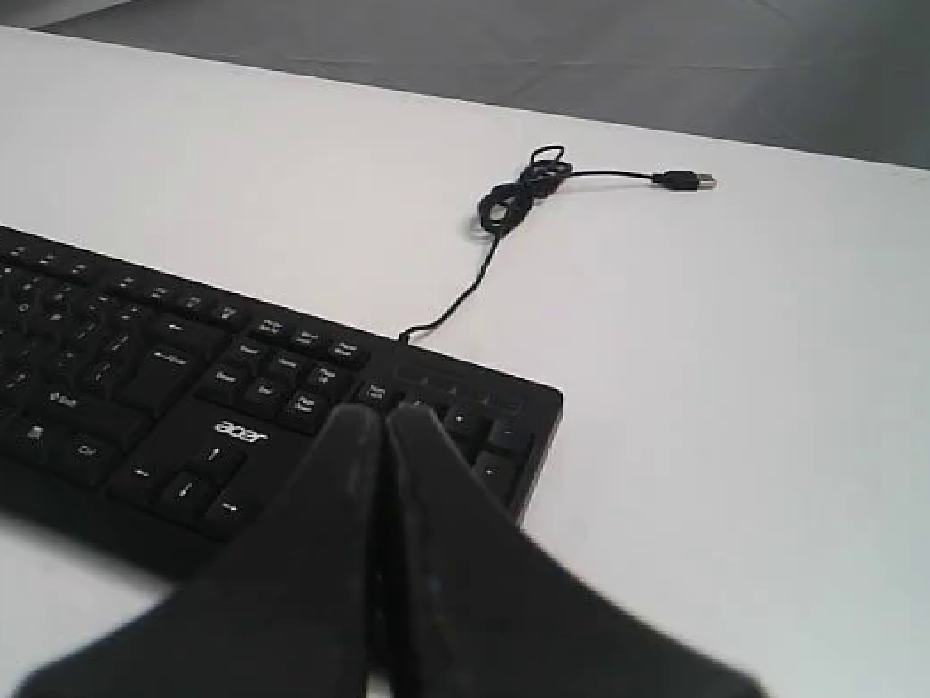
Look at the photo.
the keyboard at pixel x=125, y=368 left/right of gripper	left
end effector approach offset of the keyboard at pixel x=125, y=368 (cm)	24.3
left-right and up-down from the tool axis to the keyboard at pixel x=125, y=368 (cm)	left: 10.5 and down: 10.0
